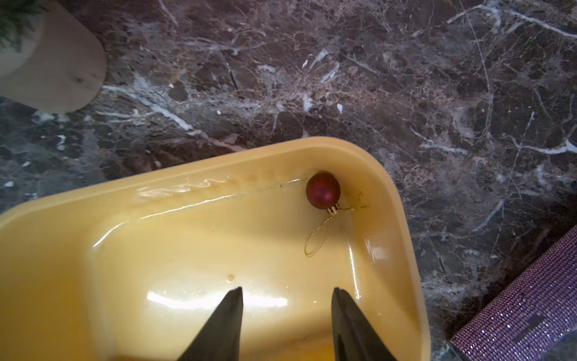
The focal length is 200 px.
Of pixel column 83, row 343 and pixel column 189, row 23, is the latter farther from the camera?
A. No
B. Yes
B. Yes
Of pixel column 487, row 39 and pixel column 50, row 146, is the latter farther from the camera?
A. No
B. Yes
A. No
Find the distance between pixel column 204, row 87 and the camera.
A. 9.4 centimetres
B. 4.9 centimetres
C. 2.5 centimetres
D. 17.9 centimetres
D. 17.9 centimetres
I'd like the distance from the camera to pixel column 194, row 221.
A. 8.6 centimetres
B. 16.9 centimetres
B. 16.9 centimetres
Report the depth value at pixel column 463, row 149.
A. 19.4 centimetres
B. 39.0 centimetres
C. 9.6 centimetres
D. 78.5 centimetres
A. 19.4 centimetres
